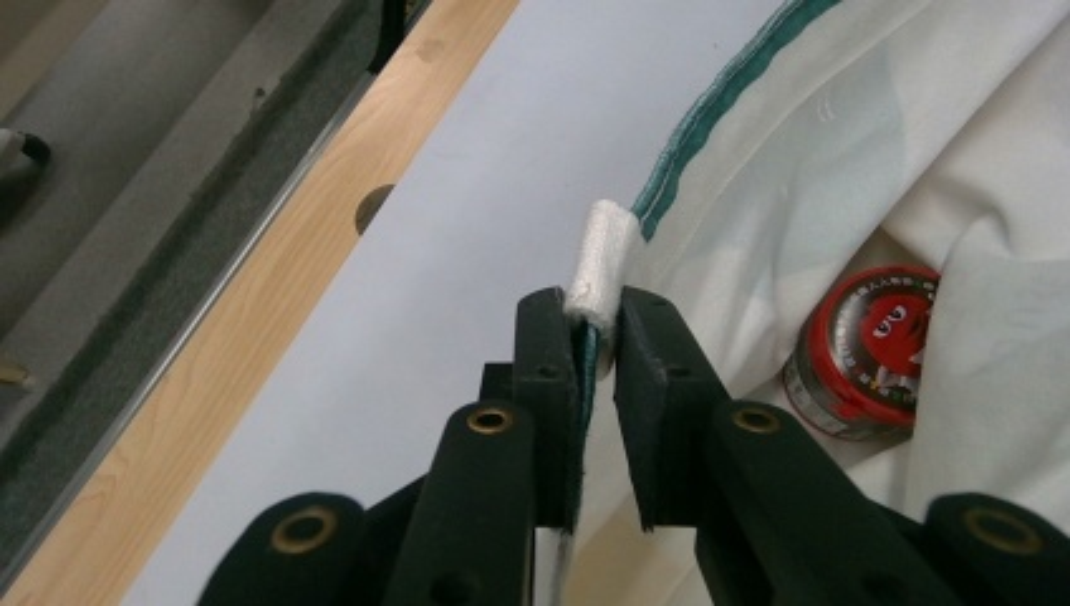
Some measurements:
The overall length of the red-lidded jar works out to 72 millimeters.
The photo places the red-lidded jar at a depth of 215 millimeters.
